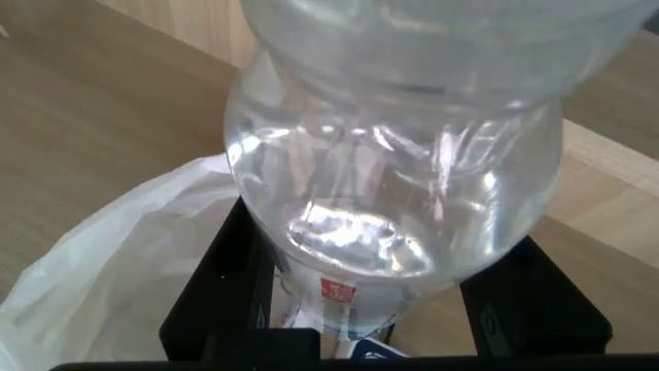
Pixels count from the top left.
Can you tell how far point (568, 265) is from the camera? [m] About 0.443 m from the camera.
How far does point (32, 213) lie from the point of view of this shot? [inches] Depth: 13.9 in.
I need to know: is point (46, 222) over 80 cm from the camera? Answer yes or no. No
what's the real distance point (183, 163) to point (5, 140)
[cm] Around 19.8 cm.
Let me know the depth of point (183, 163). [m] It's about 0.423 m away.
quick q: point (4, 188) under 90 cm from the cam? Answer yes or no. Yes
